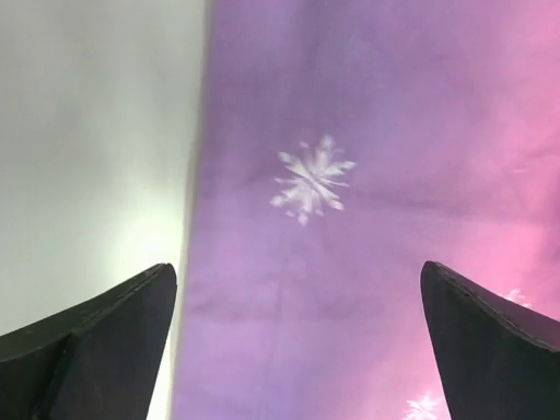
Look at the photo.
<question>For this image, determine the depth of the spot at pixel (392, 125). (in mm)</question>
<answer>Approximately 204 millimeters</answer>
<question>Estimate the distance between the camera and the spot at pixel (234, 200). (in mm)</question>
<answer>Approximately 193 millimeters</answer>
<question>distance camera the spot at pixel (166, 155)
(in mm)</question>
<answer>Approximately 176 millimeters</answer>
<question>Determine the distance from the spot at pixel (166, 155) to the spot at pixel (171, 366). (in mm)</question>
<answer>Approximately 110 millimeters</answer>
